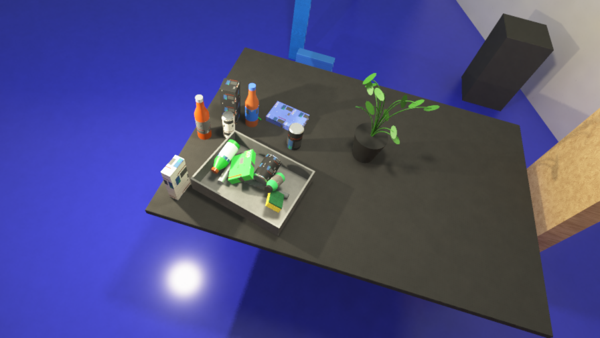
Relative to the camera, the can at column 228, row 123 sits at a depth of 1.46 metres.
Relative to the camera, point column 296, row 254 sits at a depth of 1.28 metres.
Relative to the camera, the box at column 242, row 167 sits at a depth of 1.37 metres.
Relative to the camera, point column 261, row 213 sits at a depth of 1.36 metres.
